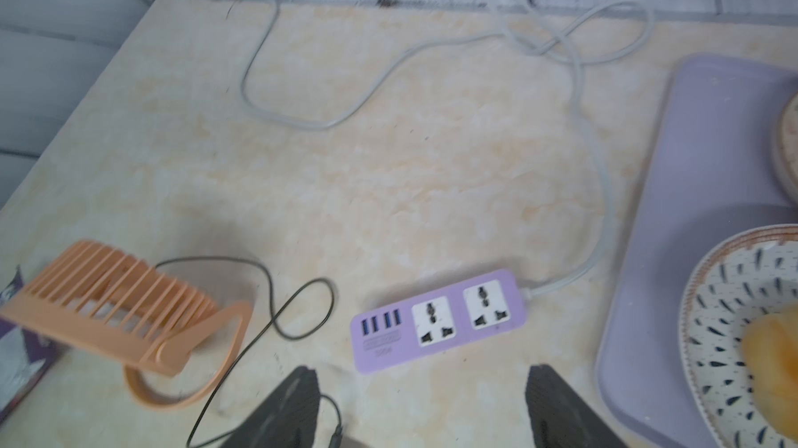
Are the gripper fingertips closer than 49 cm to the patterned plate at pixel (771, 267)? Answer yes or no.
Yes

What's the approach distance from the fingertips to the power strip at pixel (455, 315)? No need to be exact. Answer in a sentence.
The fingertips would come level with the power strip at pixel (455, 315) after a forward move of 13 cm.

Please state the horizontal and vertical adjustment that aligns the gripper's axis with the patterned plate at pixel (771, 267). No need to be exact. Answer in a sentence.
Aligning the claw with the patterned plate at pixel (771, 267) in the tool frame takes 29 cm right and 7 cm down.

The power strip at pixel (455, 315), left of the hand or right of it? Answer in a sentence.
Horizontally, the power strip at pixel (455, 315) is offset from the gripper to the right.

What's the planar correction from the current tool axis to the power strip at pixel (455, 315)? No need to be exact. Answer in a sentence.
Aligning the claw with the power strip at pixel (455, 315) in the tool frame takes 3 cm right and 12 cm down.

